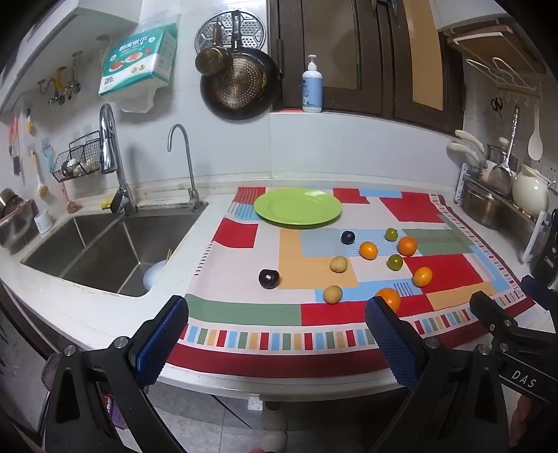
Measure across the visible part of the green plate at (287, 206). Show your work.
True size ≈ 21.6 cm
Opposite edges: (254, 207), (341, 207)
Apparent size = 341 - 254 = 87 px
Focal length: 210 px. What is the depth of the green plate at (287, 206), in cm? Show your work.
Depth = focal length · true size / apparent size = 210 · 21.6 / 87 = 52.1 cm
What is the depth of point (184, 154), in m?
0.605
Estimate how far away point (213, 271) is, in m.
0.342
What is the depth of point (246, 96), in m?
0.475
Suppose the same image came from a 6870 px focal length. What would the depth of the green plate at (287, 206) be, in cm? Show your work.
Depth = focal length · true size / apparent size = 6870 · 21.6 / 87 = 1705.7 cm
